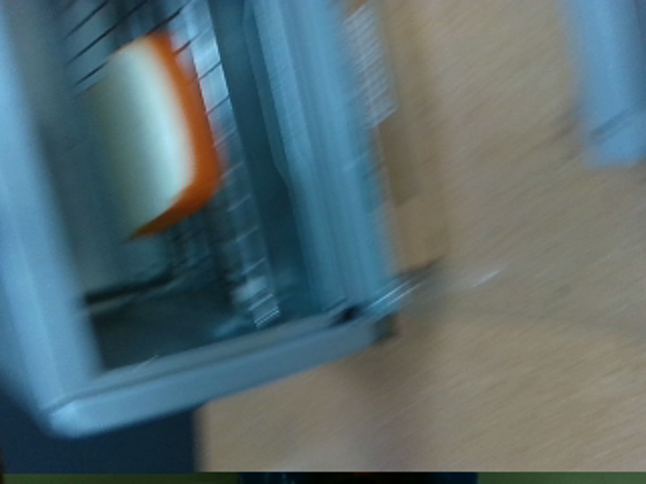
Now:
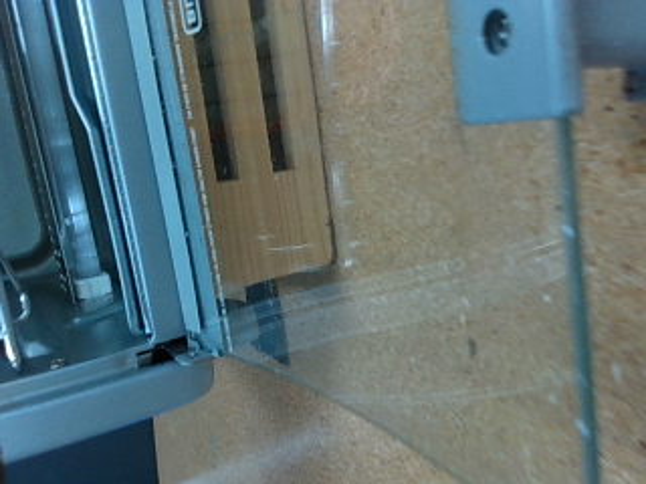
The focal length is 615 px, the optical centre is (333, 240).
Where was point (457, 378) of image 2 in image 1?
[548, 315]
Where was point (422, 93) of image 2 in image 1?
[523, 143]
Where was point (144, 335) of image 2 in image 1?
[337, 303]
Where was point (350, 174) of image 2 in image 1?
[461, 195]
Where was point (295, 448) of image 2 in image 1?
[394, 406]
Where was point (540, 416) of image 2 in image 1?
[608, 325]
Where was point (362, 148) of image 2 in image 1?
[472, 178]
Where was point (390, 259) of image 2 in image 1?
[494, 247]
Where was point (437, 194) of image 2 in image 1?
[533, 202]
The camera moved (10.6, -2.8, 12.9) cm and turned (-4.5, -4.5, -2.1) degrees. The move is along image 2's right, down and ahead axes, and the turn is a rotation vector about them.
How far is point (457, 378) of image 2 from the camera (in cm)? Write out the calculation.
Same point in image 1: (548, 315)
Lens distortion: small
Corrected for the turn = (548, 315) rotated by (4.5, 4.5, 2.1) degrees = (600, 277)
Disparity in x = 600 - 457 = 143 px
Pixels from centre = 600 - 333 = 267 px
Depth = (focal length * move right - pixels from centre * move ahead) / disparity = (615 * 10.6 - 267 * 12.9) / 143 = (6519 - 3444.3) / 143 = 3074.7 / 143 = 21.5 cm
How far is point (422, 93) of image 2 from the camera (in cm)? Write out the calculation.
Same point in image 1: (523, 143)
Lens distortion: small
Corrected for the turn = (523, 143) rotated by (4.5, 4.5, 2.1) degrees = (585, 98)
Disparity in x = 585 - 422 = 163 px
Pixels from centre = 585 - 333 = 252 px
Depth = (focal length * move right - pixels from centre * move ahead) / disparity = (615 * 10.6 - 252 * 12.9) / 163 = (6519 - 3250.8) / 163 = 3268.2 / 163 = 20.1 cm
